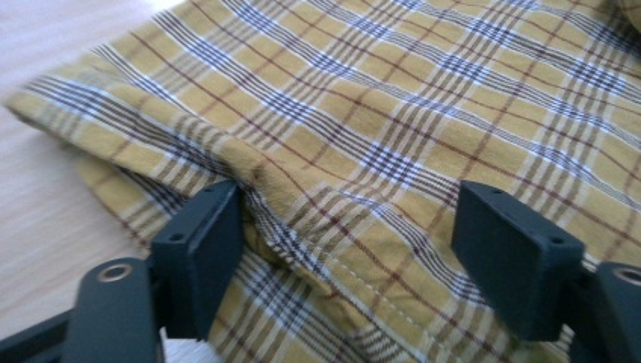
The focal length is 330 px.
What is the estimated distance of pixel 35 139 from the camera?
13.5 cm

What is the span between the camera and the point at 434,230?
95mm

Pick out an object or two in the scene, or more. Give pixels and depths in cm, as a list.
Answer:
- cloth (378,114): 13.0 cm

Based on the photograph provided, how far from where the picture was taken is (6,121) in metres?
0.140

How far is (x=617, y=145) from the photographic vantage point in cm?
12.9

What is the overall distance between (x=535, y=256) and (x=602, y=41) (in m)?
0.152

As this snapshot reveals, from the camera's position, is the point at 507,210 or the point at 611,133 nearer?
the point at 507,210

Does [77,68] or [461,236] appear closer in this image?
[461,236]

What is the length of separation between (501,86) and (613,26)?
0.240 feet

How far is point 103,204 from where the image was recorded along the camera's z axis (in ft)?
0.346

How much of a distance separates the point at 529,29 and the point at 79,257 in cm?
21.3

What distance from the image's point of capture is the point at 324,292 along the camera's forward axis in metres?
0.081

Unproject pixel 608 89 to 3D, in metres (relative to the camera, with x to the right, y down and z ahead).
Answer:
(0.128, -0.041, 0.145)

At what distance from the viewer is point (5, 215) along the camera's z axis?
118 mm

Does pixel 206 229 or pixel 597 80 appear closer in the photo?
pixel 206 229

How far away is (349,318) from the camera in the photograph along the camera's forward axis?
0.259 ft

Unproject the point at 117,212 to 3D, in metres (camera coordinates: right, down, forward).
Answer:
(-0.061, 0.009, 0.098)

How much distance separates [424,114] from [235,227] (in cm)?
8.6
